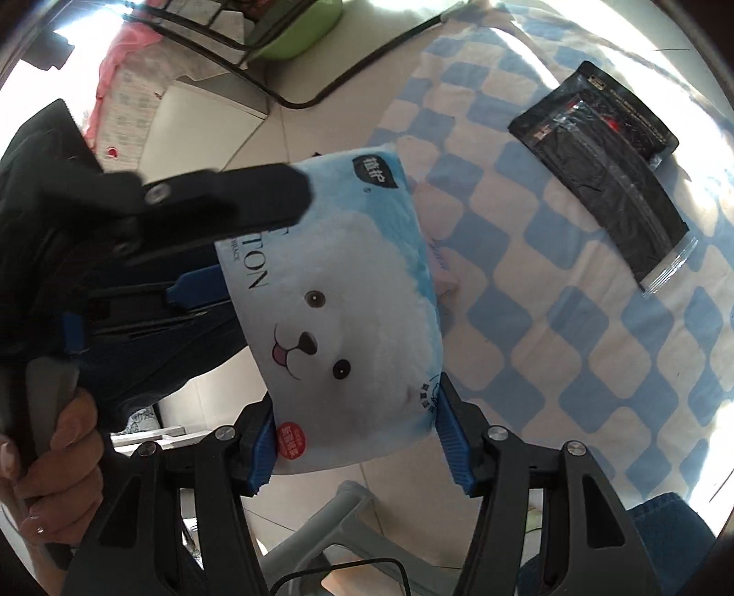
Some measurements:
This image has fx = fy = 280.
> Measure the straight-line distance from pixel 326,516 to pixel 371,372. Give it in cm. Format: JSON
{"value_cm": 35.8}
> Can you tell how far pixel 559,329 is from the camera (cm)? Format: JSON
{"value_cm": 21.5}
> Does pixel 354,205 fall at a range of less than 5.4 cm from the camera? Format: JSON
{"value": false}
